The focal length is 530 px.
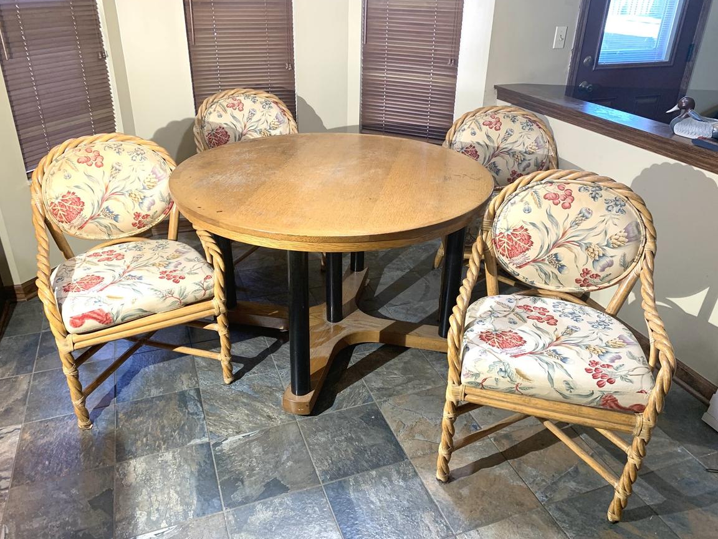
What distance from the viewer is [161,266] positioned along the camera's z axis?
1857 millimetres

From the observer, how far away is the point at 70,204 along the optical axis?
6.34 ft

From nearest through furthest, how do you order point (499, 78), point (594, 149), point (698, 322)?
point (698, 322) → point (594, 149) → point (499, 78)

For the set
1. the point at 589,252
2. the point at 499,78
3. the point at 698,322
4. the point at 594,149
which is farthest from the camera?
the point at 499,78

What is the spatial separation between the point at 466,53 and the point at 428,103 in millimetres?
342

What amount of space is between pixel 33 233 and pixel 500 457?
2.34m

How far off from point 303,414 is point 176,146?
1.91 metres

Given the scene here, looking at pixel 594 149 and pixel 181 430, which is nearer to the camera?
pixel 181 430

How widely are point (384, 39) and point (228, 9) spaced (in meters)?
0.88

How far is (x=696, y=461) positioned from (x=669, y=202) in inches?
37.4

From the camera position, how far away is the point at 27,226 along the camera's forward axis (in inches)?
98.4

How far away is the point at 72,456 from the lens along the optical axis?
171cm

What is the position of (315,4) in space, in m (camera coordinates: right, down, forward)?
(-0.24, -1.49, 2.98)

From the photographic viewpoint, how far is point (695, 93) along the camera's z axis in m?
3.35

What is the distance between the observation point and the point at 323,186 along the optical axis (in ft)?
5.77

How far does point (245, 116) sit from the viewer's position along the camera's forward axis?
271cm

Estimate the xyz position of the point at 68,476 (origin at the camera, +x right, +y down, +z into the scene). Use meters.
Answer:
(-0.91, 0.65, 1.64)

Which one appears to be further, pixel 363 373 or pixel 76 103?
pixel 76 103

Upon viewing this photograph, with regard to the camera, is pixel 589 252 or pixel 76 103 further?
pixel 76 103

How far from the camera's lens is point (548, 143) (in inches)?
99.2

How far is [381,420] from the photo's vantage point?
6.22 feet

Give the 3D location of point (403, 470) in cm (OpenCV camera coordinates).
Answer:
(14, 64, 169)

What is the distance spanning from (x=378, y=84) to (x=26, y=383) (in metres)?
2.40
